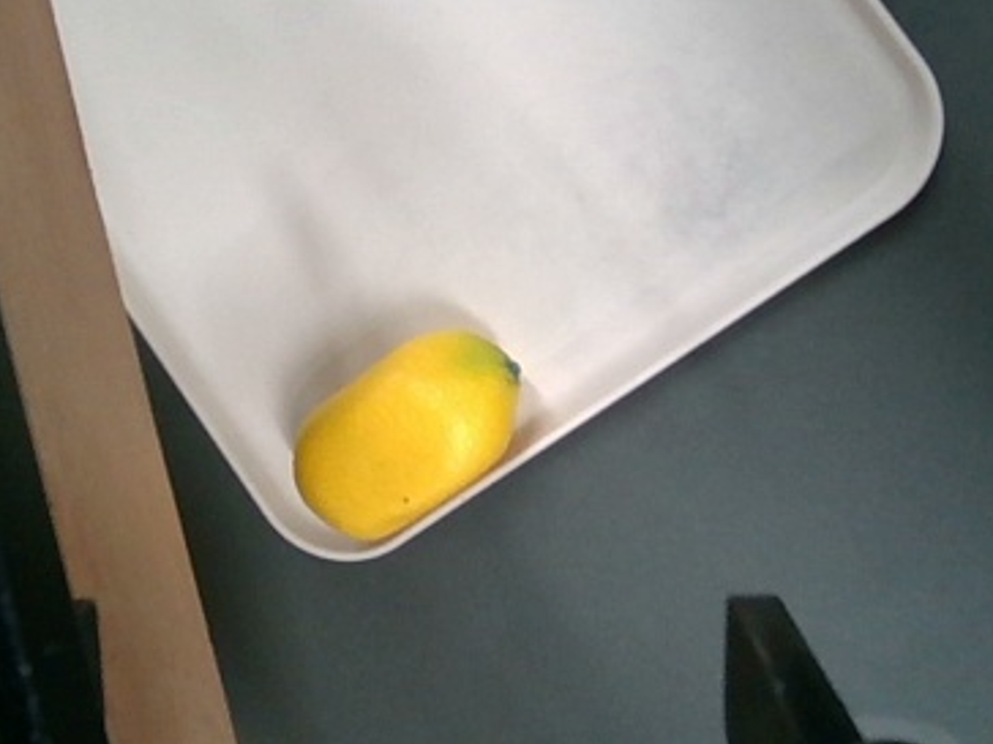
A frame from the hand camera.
**Question:** Can you estimate how wide the small bright yellow fruit near column 413, row 431 actually is?
**Answer:** Around 4.7cm, I'd say.

**Question:** Next: overall length of the small bright yellow fruit near column 413, row 431.
**Answer:** It's about 8.0cm long.

